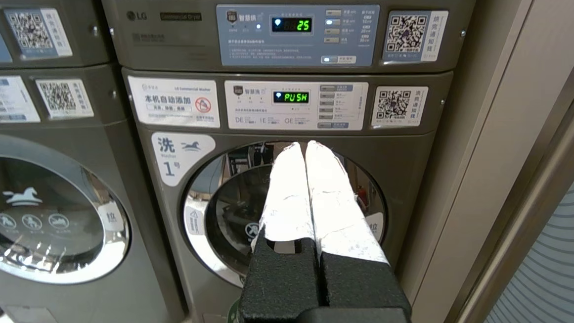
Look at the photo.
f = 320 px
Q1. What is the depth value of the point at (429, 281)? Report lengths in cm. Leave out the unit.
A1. 93

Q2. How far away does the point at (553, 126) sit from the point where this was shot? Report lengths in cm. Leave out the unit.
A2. 65

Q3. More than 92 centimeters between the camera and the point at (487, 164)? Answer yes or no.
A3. no

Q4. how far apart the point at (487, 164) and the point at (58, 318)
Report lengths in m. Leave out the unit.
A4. 1.45

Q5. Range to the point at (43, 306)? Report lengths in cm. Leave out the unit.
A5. 111

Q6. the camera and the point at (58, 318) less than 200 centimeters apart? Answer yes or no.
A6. yes

